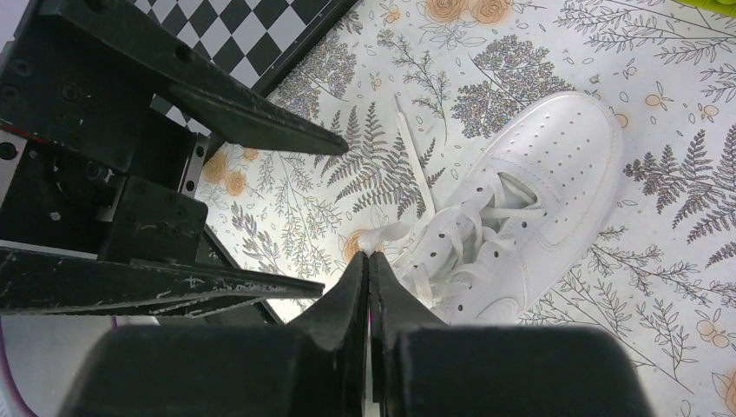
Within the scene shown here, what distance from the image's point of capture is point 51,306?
0.402ft

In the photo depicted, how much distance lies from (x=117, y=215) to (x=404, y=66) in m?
0.27

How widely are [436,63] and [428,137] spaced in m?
0.07

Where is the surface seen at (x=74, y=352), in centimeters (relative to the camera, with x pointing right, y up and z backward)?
(-41.4, -19.4, -51.7)

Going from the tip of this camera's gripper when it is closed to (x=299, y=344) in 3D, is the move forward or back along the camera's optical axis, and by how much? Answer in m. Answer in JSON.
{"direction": "back", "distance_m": 0.116}

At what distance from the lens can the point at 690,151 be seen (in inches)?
10.01

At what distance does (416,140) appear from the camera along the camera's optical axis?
0.34m

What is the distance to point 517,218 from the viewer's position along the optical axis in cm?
22.7

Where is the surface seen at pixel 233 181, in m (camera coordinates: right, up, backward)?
(-0.157, 0.036, -0.424)

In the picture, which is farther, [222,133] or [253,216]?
[253,216]

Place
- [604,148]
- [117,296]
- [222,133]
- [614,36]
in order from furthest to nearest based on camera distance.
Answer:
[614,36] > [604,148] > [222,133] > [117,296]

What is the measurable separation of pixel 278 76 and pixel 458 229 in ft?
0.88

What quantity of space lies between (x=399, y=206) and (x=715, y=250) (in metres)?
0.22

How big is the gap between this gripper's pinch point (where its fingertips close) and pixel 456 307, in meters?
0.09

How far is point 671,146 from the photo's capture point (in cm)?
25.9

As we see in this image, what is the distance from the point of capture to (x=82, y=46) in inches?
5.41

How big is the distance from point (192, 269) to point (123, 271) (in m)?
0.02

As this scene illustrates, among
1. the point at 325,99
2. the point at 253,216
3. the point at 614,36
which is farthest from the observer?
the point at 253,216

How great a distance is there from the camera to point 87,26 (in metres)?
0.13

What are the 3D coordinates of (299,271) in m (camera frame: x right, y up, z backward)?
(-0.073, -0.059, -0.377)

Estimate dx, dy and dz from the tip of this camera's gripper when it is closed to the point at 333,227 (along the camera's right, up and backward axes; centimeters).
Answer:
(-3.6, 0.4, -21.6)

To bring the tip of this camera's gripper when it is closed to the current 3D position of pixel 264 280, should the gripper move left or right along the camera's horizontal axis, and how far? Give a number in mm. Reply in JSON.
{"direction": "left", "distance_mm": 43}

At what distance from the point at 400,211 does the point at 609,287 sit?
0.558 feet

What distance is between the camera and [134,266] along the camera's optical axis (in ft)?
0.45

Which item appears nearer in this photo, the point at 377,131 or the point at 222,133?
the point at 222,133

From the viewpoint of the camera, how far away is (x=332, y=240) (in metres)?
0.36

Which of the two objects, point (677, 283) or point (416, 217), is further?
point (416, 217)
